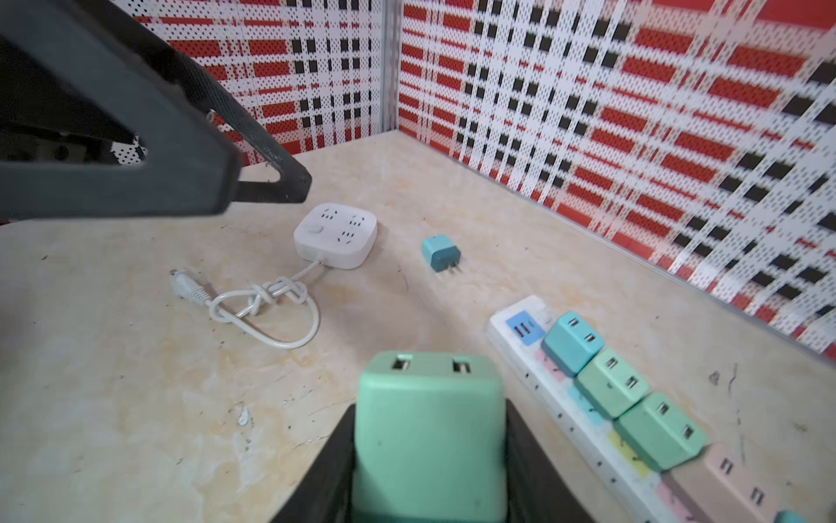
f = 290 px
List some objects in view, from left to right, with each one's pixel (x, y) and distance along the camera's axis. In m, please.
white power strip: [336, 236]; 0.395 m
blue charger block: [439, 251]; 0.403 m
white power strip: [518, 330]; 0.321 m
blue charger block: [571, 343]; 0.271 m
pink charger block: [716, 488]; 0.199 m

